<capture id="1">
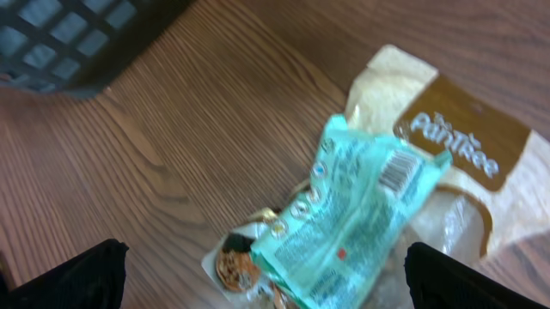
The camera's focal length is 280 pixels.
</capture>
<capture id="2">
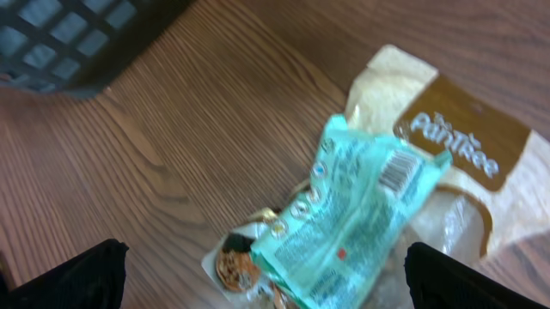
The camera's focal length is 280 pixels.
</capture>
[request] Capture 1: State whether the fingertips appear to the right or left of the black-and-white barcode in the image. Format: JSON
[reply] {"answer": "left"}
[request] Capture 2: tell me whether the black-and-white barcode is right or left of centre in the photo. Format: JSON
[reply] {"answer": "right"}
